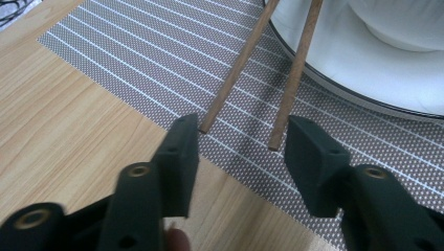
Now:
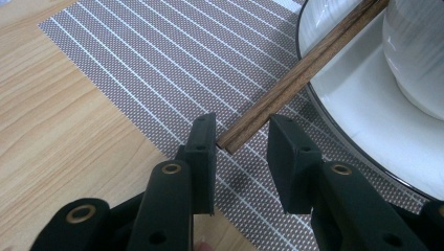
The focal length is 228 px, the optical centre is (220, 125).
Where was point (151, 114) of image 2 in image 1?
[145, 95]
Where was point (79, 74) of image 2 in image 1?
[77, 74]
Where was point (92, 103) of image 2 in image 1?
[92, 95]
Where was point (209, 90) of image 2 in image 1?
[195, 66]
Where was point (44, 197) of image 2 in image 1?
[60, 179]
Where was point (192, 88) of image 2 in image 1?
[179, 67]
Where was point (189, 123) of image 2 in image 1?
[180, 97]
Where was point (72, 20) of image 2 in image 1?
[66, 30]
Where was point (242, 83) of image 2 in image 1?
[224, 54]
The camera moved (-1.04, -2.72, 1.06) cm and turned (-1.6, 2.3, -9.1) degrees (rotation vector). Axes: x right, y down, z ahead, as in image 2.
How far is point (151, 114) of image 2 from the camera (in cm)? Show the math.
Same point in image 1: (145, 95)
Lens distortion: small
With the camera's turn undone = (145, 95) rotated by (1.6, -2.3, 9.1) degrees = (141, 76)
Parallax in y = 76 - 114 = -38 px
Pixels from centre = 76 - 125 = -49 px
Depth = (focal length * move down - pixels from centre * move ahead) / parallax = (228 * (-2.72) - (-49) * 1.06) / (-38) = (-620.16 - (-51.94)) / (-38) = -568.22 / (-38) = 15.0 cm
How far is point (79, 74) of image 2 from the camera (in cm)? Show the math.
Same point in image 1: (77, 74)
Lens distortion: small
With the camera's turn undone = (77, 74) rotated by (1.6, -2.3, 9.1) degrees = (74, 42)
Parallax in y = 42 - 74 = -32 px
Pixels from centre = 42 - 125 = -83 px
Depth = (focal length * move down - pixels from centre * move ahead) / parallax = (228 * (-2.72) - (-83) * 1.06) / (-32) = (-620.16 - (-87.98)) / (-32) = -532.18 / (-32) = 16.6 cm
